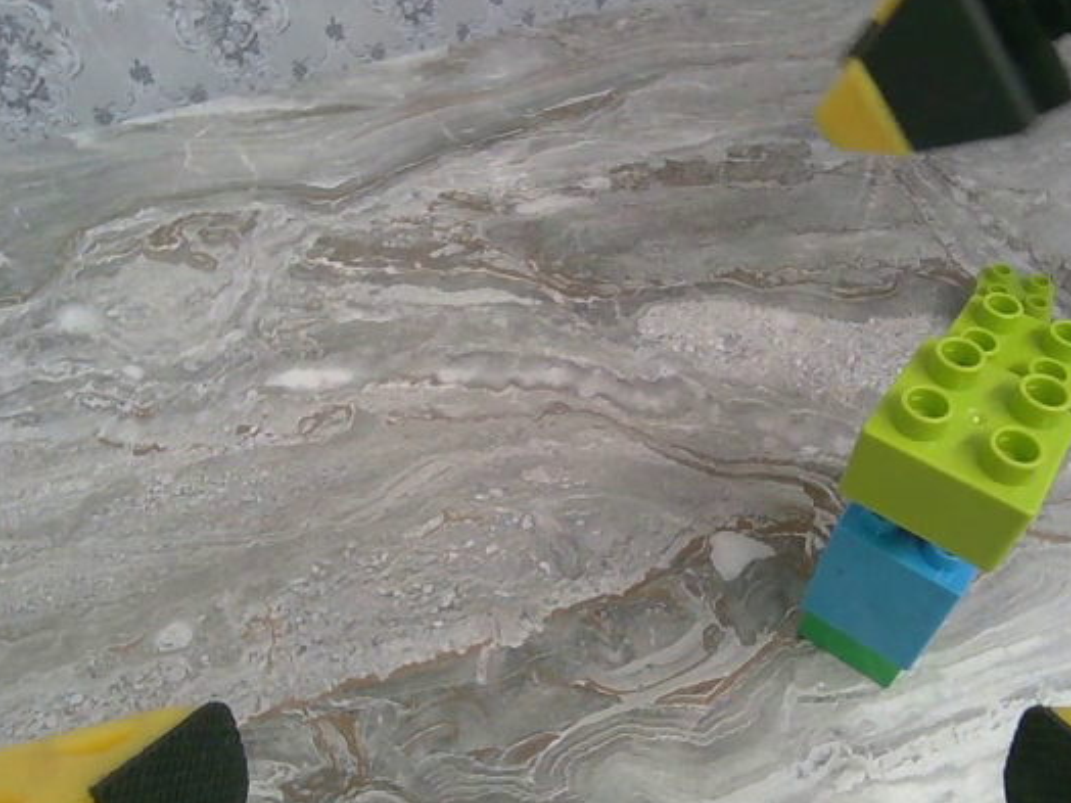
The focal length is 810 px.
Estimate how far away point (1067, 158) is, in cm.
46.0
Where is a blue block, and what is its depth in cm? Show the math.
Position in the image: (883, 587)
Opposite edges: (823, 555), (944, 620)
Size in pixels = sqrt((944 - 823)^2 + (620 - 555)^2) = 137 px
Real size: about 3.1 cm
Distance = focal length * real size / size in pixels = 810 * 3.1 / 137 = 18.3 cm
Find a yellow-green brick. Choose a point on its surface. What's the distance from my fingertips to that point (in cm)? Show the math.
Where the fingertips would meet: at (622, 752), depth: about 9.3 cm
Yellow-green brick: at (957, 458), depth: about 13.8 cm
Ahead = object depth - fingertip depth = 13.8 - 9.3 = 4.5 cm
Right of the fingertips: about 5.9 cm
Down from the fingertips: about -3.4 cm
Straight-line distance = sqrt(ahead^2 + right^2 + down^2) = sqrt(4.5^2 + 5.9^2 + (-3.4)^2) = 8.2 cm
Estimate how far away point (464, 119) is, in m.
0.461
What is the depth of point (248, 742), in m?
0.224
